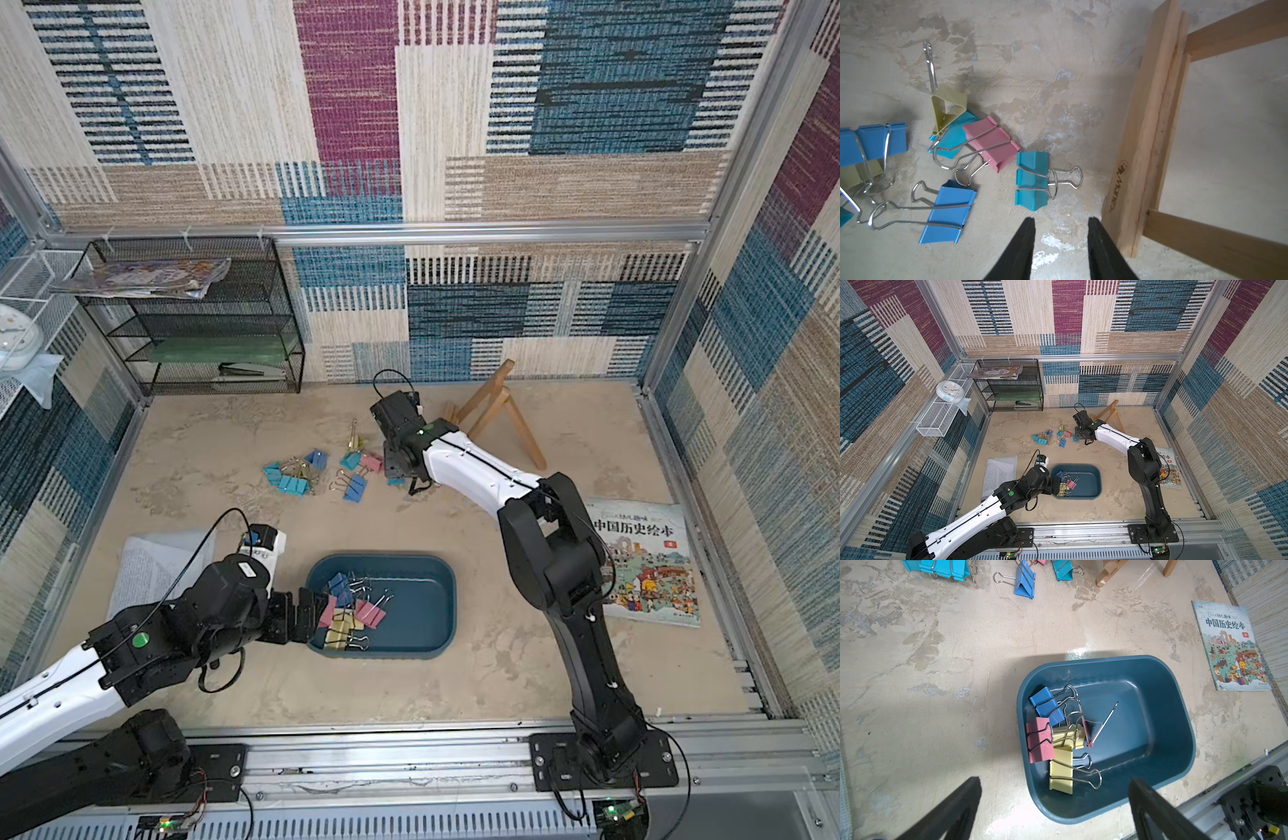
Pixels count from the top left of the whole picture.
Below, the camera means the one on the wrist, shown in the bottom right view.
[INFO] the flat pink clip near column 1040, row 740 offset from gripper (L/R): left by 2.0 cm
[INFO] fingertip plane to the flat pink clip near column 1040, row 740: 8.4 cm
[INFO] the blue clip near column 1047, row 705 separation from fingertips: 12.8 cm
